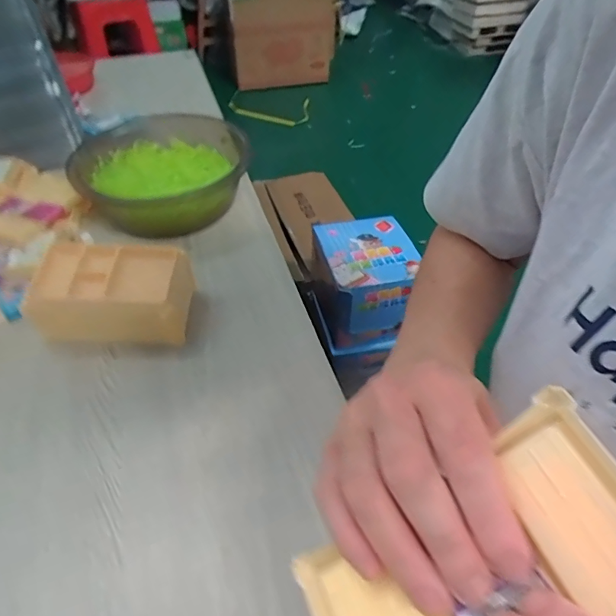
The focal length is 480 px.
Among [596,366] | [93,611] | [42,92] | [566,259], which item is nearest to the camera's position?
[596,366]

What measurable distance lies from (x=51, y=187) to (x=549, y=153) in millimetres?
647

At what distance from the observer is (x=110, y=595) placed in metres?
0.323

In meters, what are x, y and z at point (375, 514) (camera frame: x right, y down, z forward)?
(0.025, 0.077, 0.179)

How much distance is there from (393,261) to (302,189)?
0.641 meters

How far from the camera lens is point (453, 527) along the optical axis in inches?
6.44

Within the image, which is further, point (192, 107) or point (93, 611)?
point (192, 107)

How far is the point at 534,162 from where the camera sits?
0.858 feet

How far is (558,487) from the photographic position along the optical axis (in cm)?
16.4

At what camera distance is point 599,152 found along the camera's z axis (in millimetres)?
213

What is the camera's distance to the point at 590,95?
21.6 centimetres

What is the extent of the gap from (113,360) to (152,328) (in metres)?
0.052

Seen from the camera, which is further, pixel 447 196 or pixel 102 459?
pixel 102 459

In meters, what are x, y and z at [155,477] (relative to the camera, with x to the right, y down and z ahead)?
(-0.121, 0.135, 0.378)

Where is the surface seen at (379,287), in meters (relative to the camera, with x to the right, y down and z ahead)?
(0.107, -0.031, 0.713)

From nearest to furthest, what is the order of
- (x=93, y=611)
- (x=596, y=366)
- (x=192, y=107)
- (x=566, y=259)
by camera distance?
(x=596, y=366) < (x=566, y=259) < (x=93, y=611) < (x=192, y=107)

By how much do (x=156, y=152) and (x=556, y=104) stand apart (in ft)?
1.803

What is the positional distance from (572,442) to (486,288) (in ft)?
0.648

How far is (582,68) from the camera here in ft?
0.705

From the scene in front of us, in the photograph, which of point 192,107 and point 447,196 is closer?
point 447,196

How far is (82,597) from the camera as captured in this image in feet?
1.056

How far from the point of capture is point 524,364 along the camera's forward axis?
0.261 meters

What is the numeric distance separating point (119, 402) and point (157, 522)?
0.386 feet
